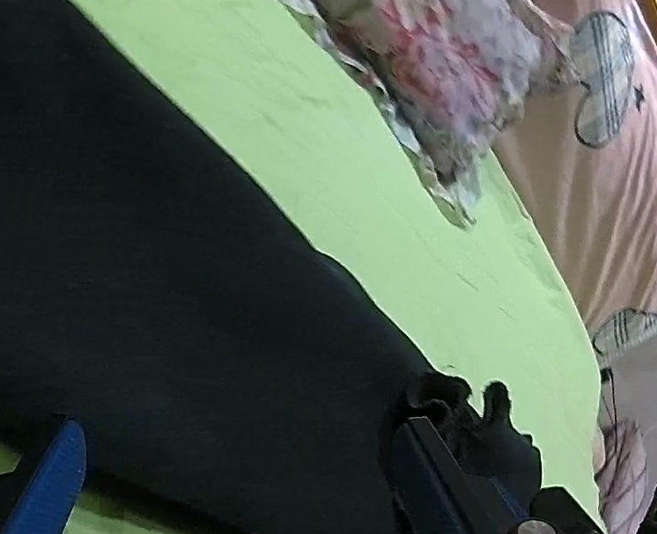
What's the camera's distance to the surface at (x=328, y=115)? Measure in centimeters. Number only.
41.3
What's the camera's distance to the surface at (x=394, y=290)? Measure in centimeters. Number only.
40.4
What's the camera's distance to the surface at (x=211, y=216)? Measure in centimeters. Number only.
20.0
What's the camera's distance to the surface at (x=416, y=171)? Measure in centimeters. Number only.
55.5
What's the camera's distance to the surface at (x=93, y=251)? Measure in centimeters. Number only.
15.1
What's the camera's distance to the surface at (x=360, y=11)? Measure in centimeters. Number only.
47.3
